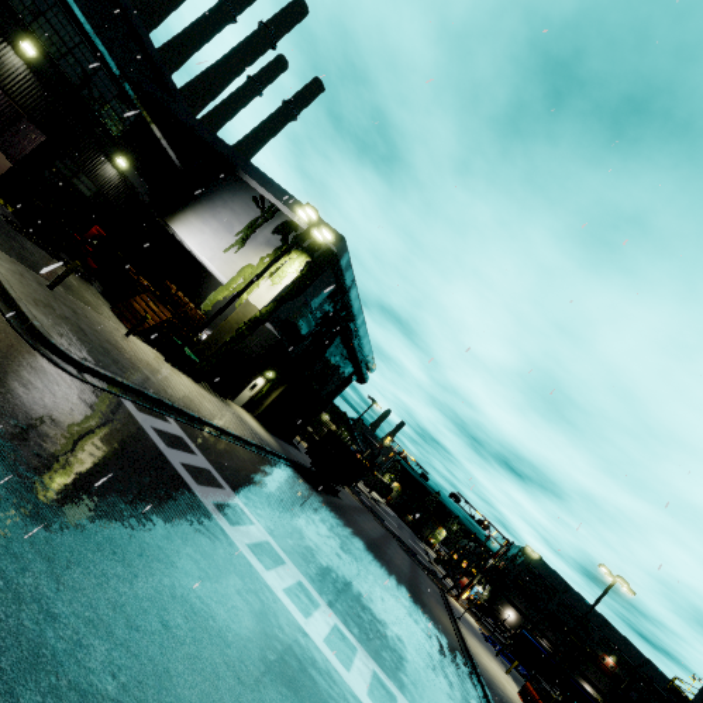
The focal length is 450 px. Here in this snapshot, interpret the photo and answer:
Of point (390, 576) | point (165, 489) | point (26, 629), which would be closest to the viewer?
point (26, 629)

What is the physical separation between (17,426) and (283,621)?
6195mm

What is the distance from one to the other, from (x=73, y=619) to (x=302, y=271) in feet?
66.3

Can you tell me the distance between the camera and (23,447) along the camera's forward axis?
6.49 meters

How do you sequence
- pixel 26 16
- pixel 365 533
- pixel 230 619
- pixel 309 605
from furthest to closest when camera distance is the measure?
pixel 365 533 → pixel 26 16 → pixel 309 605 → pixel 230 619

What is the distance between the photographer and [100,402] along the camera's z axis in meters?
10.6

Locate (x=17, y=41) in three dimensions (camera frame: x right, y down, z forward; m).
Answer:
(-12.65, -11.64, 17.13)

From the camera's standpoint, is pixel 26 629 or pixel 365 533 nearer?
pixel 26 629

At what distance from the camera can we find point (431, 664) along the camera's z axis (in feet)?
54.7

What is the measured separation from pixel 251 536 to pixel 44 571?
7227 mm

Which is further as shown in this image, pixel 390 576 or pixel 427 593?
pixel 427 593

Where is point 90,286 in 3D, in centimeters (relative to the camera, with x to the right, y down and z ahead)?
(-1260, -306, 2147)

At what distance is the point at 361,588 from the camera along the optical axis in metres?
17.3

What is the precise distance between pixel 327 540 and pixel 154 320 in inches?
504

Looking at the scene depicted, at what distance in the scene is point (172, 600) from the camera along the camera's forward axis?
6.43m

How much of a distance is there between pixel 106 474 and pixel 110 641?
3.67 meters

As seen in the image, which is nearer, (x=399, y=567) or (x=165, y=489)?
(x=165, y=489)

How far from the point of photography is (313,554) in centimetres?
1546

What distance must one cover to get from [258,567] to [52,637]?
644cm

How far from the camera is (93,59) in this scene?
1946cm

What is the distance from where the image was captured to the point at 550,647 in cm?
7808

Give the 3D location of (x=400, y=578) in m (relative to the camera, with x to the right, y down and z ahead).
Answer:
(3.16, 15.01, 29.21)

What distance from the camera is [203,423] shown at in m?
17.3
